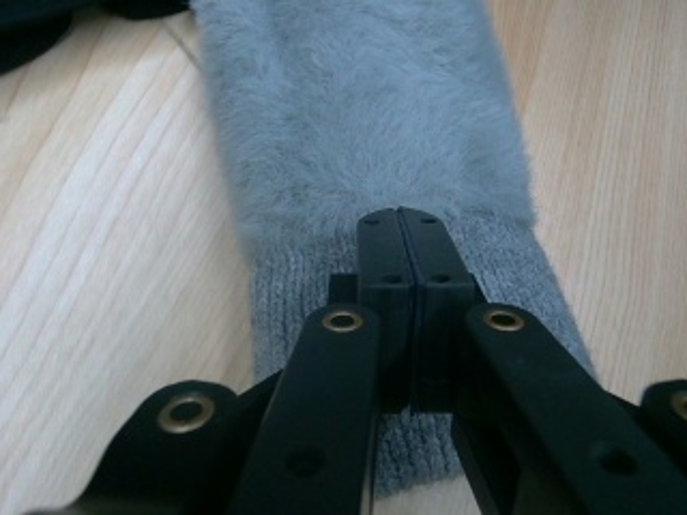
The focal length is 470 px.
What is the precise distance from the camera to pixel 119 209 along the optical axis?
0.441ft

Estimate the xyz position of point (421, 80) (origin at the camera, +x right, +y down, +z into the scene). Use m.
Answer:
(0.027, -0.061, 0.158)

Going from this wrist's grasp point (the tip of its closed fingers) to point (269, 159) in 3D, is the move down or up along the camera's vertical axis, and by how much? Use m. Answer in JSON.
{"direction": "up", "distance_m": 0.034}

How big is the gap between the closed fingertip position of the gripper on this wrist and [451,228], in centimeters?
3.0

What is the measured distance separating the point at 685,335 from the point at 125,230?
6.92 inches

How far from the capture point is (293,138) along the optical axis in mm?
139

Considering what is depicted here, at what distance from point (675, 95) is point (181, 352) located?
0.699 ft

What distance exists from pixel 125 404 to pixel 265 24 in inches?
4.95

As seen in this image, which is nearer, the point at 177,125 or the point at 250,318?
the point at 250,318

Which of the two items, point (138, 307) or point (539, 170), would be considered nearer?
point (138, 307)

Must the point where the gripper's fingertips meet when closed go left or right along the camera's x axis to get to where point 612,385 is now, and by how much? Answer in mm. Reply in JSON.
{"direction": "right", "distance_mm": 65}

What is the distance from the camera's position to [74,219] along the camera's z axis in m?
0.132

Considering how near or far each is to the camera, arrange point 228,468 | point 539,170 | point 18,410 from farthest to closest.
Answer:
point 539,170 > point 18,410 > point 228,468

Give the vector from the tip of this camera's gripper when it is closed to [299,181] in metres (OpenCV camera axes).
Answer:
(-0.028, -0.028, 0.021)

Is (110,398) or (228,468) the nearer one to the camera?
(228,468)

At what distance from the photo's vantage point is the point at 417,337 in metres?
0.083

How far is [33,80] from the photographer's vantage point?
0.481 feet

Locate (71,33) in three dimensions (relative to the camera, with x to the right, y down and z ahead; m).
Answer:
(-0.089, -0.074, 0.155)

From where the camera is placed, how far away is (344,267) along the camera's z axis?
0.394ft

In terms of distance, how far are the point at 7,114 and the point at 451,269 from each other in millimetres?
139

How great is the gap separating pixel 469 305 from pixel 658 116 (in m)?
0.157

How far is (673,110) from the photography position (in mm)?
183

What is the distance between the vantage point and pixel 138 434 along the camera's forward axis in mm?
58

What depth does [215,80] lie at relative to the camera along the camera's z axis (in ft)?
0.485

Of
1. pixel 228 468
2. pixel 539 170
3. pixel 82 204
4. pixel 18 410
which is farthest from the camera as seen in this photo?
pixel 539 170

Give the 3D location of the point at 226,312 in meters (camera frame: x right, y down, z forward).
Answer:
(-0.031, 0.015, 0.127)

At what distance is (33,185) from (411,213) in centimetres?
10.6
